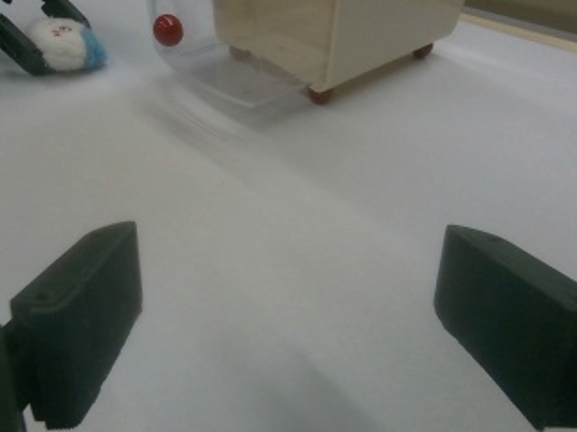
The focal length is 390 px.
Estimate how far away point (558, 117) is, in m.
0.266
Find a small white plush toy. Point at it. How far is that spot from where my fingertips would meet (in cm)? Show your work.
Where the fingertips would meet: at (282, 245), depth ≈ 11.2 cm
Small white plush toy: at (62, 38), depth ≈ 29.3 cm
Forward = object depth - fingertip depth = 29.3 - 11.2 = 18.1 cm
Right of the fingertips ≈ -15.1 cm
Down from the fingertips ≈ -14.3 cm
Total distance = sqrt(forward^2 + right^2 + down^2) = sqrt(18.1^2 + (-15.1)^2 + (-14.3)^2) = 27.6 cm
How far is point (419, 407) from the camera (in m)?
0.136
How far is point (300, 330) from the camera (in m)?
0.156
